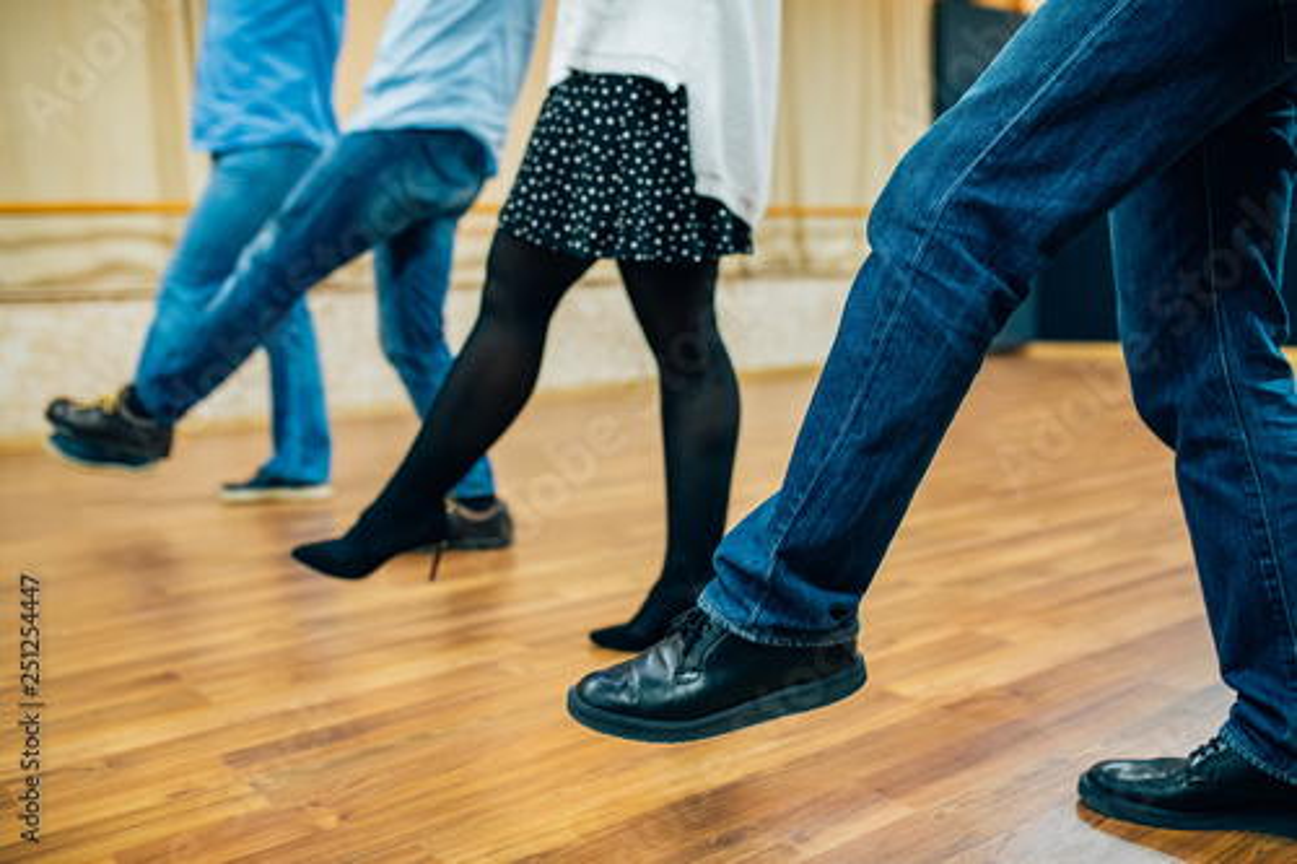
Question: Say the depth of the spot at (1241, 348). Give it in cm.
Answer: I'd estimate 177 cm.

Question: depth from camera for the black high heel shoe at pixel (372, 548)
Give it in cm.
Answer: About 234 cm.

Question: Which one is closer up, the black dress shoe at pixel (712, 683) or the blue jeans at pixel (328, 237)?
Answer: The black dress shoe, it seems.

Question: How much distance lies between the blue jeans at pixel (328, 237) and the black dress shoe at pixel (712, 683), point to point? Give it in cm.
Answer: 123 cm or so.

Question: Distance from camera: which is greater, the spot at (836, 681) or the spot at (382, 107)?
Answer: I'd go with the spot at (382, 107).

Question: Looking at this photo, what's the depth of the spot at (577, 60)? Give it in cm.
Answer: It's 216 cm away.

